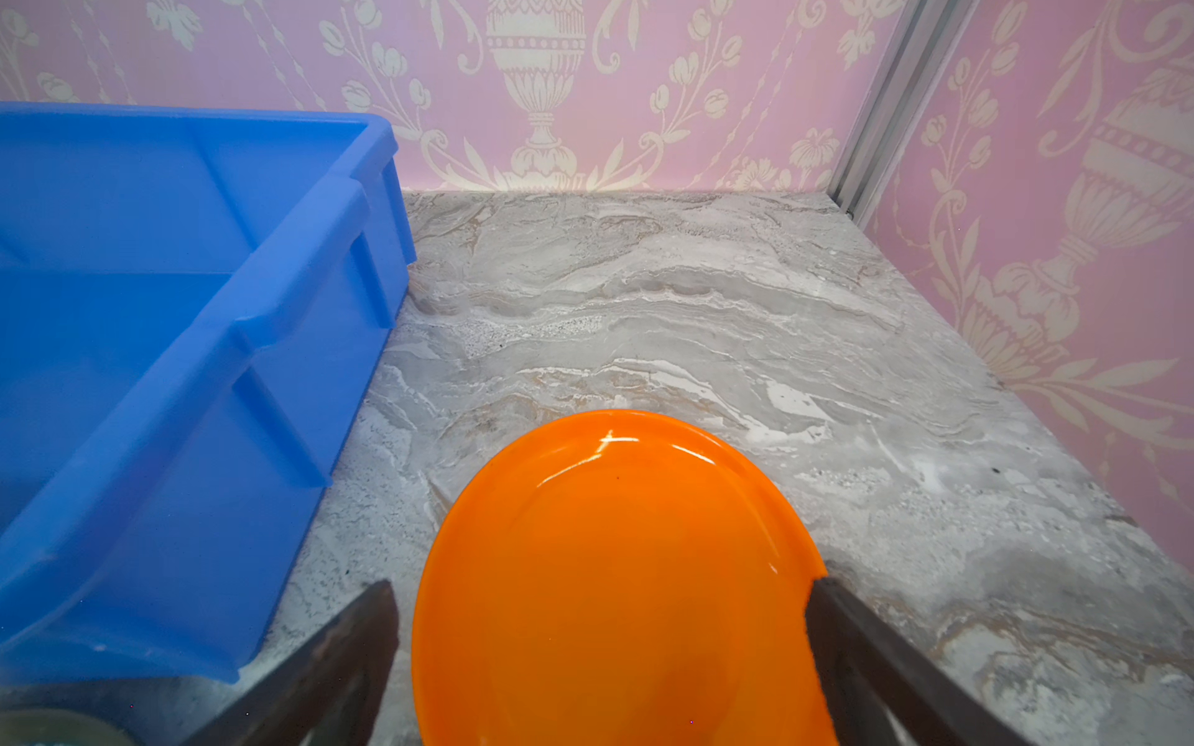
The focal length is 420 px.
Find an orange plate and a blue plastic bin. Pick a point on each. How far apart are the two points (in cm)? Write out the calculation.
Orange plate: pixel (624, 568), depth ≈ 17.2 cm
Blue plastic bin: pixel (209, 250), depth ≈ 27.1 cm
Offset across the image ≈ 30.1 cm
Depth offset = 27.1 − 17.2 = 9.9 cm
Distance = √(offset across the image² + depth offset²) = √(30.1² + 9.9²) = 31.7 cm
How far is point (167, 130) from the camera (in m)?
0.226
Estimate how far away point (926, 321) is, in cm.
29.1
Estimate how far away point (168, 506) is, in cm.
11.0
